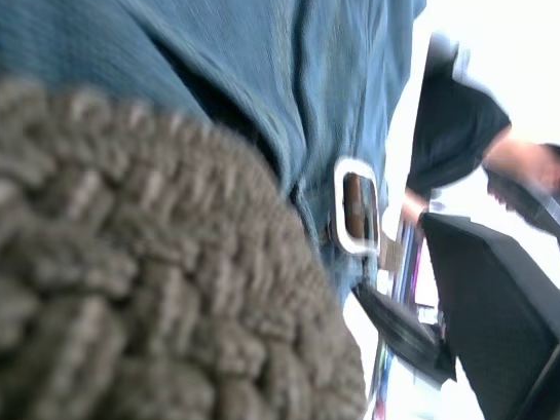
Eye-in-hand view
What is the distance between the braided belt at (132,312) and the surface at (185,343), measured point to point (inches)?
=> 0.4
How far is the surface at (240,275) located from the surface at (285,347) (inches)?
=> 0.7
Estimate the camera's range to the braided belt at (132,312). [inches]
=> 2.8
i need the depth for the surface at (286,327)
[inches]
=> 3.3
